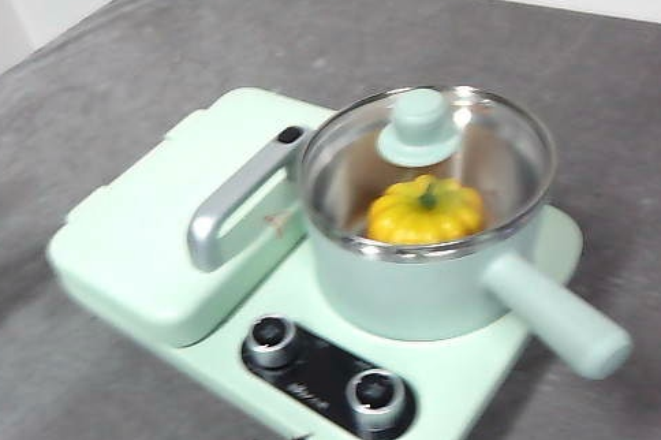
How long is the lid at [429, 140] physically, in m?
My estimate is 0.155 meters.

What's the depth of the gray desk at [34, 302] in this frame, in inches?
22.9 inches.

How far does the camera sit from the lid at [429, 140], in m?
It's about 0.373 meters away.

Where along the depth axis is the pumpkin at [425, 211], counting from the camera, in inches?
I'd say 16.3 inches.

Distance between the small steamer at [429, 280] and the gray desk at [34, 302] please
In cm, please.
They're about 38.5 centimeters apart.

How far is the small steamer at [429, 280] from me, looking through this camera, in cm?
That's 36.6 centimeters.

